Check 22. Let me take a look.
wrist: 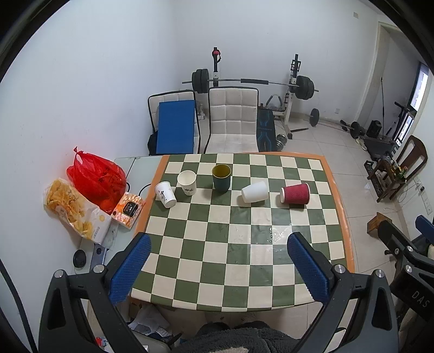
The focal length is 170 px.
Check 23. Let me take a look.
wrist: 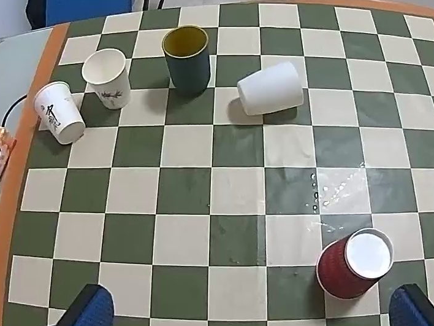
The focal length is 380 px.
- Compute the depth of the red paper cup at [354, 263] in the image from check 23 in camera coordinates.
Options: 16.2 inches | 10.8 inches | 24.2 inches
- 16.2 inches
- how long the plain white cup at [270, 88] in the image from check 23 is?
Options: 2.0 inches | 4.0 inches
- 4.0 inches
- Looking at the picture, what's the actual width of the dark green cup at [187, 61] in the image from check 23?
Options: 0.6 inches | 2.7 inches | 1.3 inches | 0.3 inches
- 2.7 inches
